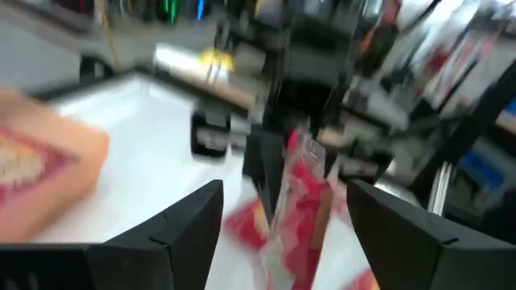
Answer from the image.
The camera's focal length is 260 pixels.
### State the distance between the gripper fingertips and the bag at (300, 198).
I estimate 0.7 centimetres.

